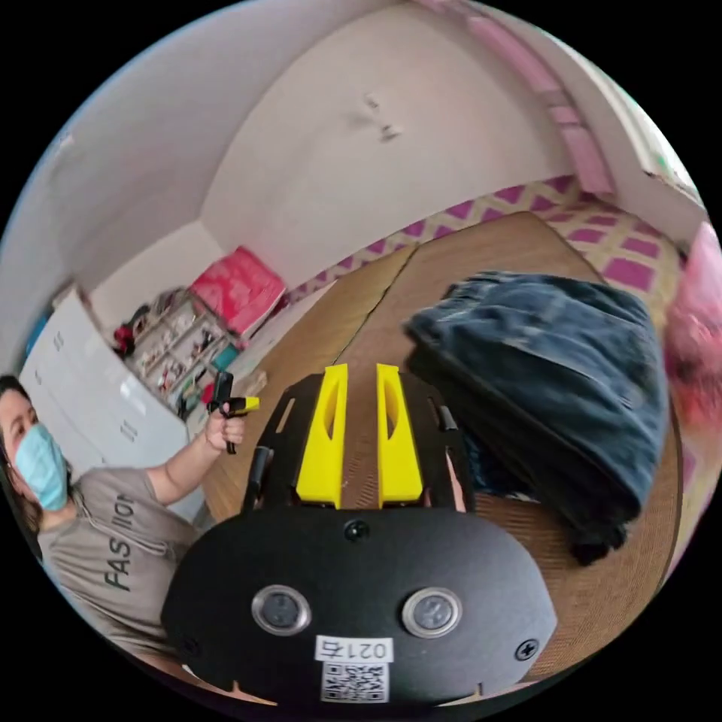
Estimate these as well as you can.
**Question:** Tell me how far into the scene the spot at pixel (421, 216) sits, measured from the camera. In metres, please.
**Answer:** approximately 1.35 m

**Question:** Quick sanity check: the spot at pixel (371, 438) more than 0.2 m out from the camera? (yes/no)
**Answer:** yes

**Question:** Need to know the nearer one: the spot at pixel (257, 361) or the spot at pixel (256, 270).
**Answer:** the spot at pixel (257, 361)

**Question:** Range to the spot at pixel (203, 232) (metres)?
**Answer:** approximately 2.18 m

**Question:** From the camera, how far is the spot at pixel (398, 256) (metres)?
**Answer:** approximately 1.51 m

